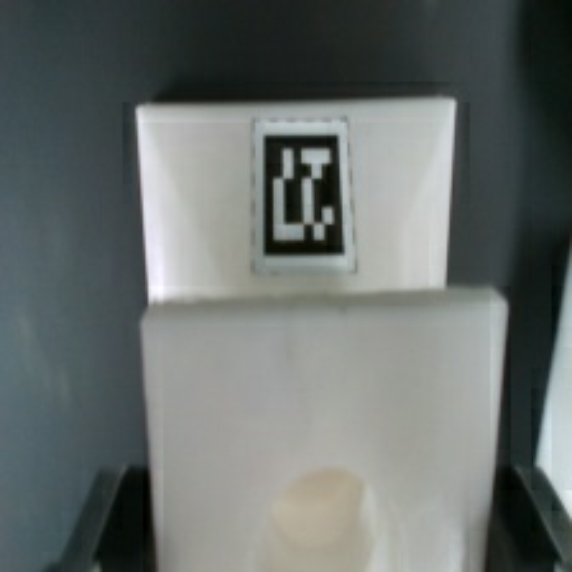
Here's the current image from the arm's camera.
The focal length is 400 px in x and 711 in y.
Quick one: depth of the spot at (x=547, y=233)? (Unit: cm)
13.0 cm.

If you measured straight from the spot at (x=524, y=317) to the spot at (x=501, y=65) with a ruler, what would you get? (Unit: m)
0.047 m.

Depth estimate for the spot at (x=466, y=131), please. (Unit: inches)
4.9 in.

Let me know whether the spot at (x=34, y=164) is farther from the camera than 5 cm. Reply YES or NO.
YES.

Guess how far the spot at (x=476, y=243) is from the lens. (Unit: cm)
13.0 cm.

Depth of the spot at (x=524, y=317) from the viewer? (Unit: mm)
134 mm.

